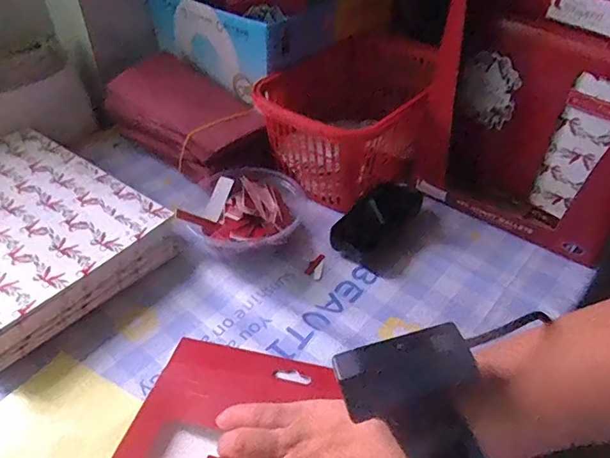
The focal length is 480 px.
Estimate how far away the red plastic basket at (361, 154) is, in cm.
54.3
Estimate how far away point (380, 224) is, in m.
0.462
